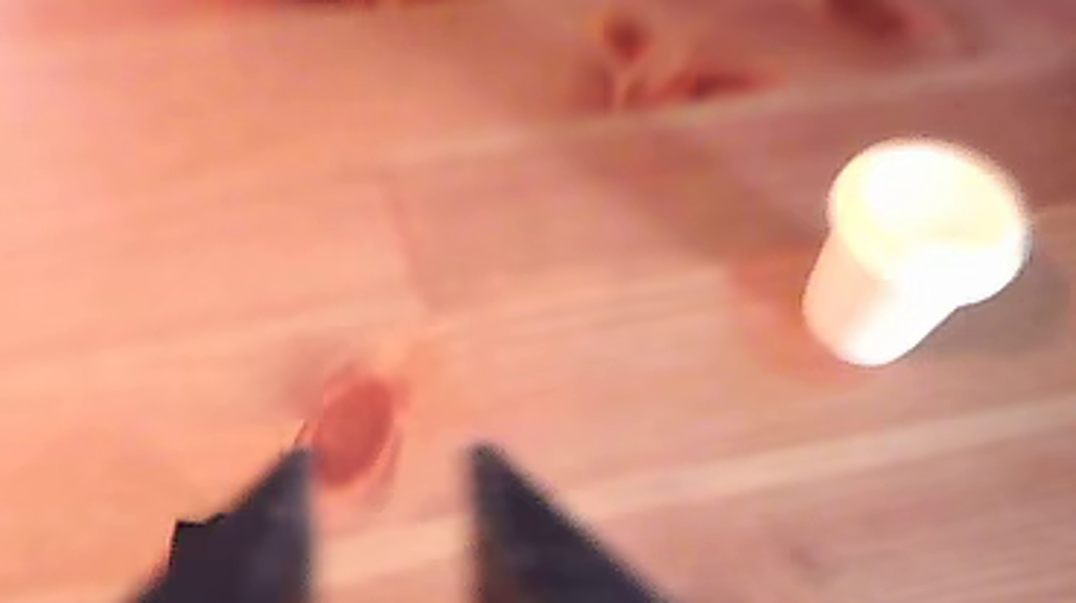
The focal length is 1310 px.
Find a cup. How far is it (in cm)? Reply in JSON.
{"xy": [928, 222], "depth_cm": 26.8}
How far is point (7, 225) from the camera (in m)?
0.307
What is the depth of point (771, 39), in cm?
35.5
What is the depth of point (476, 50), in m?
0.347
